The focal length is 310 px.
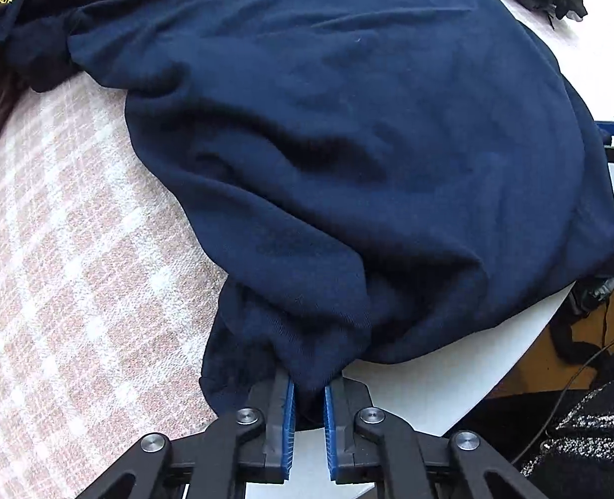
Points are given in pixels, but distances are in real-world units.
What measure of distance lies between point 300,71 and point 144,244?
4.69 inches

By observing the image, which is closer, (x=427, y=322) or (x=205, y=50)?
(x=427, y=322)

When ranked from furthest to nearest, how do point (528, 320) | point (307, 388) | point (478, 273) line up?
point (528, 320), point (478, 273), point (307, 388)

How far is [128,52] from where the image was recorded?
143mm

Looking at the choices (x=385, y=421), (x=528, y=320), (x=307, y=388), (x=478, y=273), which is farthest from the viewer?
(x=528, y=320)

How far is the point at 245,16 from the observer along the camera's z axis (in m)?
0.162

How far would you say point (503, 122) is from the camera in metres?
0.153

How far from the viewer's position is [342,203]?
11.8cm

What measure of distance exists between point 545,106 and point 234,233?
241 millimetres

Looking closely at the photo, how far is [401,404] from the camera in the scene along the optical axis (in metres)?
0.123

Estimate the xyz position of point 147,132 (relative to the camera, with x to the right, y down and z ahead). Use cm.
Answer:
(-8.4, -6.3, 13.8)

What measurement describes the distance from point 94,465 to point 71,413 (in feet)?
0.100

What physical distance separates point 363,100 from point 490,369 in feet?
0.507

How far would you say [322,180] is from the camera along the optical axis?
125mm

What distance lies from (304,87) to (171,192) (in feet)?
0.277

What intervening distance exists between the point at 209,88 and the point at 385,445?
0.527ft

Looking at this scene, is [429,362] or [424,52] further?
[424,52]

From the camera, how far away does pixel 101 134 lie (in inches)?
5.69

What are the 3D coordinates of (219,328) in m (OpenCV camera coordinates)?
(-0.034, 0.030, 0.113)

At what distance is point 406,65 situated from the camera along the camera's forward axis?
0.157 m

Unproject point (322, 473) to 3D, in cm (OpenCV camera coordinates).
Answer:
(0.7, 10.2, 11.2)

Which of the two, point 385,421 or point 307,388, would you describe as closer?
point 385,421

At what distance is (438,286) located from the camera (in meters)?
0.116
